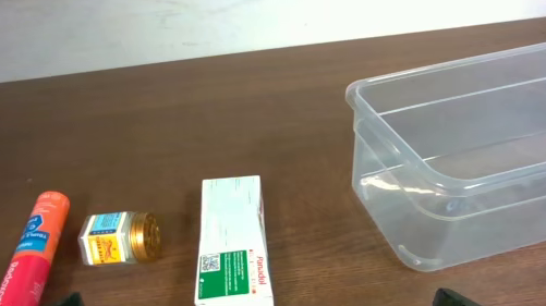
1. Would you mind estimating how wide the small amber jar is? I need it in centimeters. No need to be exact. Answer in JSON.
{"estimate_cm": 4}
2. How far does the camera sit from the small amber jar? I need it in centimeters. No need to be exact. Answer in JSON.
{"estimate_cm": 26}
